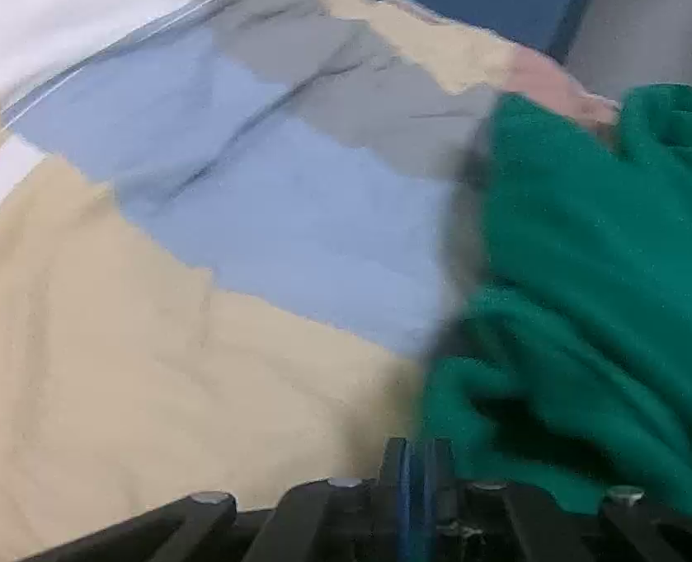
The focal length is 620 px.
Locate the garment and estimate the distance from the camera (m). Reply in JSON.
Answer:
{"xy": [630, 304], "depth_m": 0.213}

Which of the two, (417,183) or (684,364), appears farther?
(417,183)

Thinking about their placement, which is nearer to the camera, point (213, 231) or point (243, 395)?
point (243, 395)

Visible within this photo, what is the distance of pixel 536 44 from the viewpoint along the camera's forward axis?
3.668 ft

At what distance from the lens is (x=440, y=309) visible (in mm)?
292

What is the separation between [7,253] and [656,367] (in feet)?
0.807

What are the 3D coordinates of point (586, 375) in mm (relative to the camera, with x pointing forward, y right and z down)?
(199, 83, 33)

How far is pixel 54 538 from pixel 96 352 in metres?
0.070

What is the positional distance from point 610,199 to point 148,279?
204mm

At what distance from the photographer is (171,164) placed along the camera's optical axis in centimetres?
29.5

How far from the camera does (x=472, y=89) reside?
1.572ft

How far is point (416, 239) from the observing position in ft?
1.080

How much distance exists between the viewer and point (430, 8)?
3.664ft

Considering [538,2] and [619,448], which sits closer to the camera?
[619,448]

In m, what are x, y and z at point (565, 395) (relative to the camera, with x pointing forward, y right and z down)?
(0.199, 0.075, 0.040)

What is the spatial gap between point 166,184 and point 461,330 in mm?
157

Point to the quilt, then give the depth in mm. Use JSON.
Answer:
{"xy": [94, 329], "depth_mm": 209}

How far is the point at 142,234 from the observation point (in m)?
0.258

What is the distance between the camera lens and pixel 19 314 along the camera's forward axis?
0.198 m
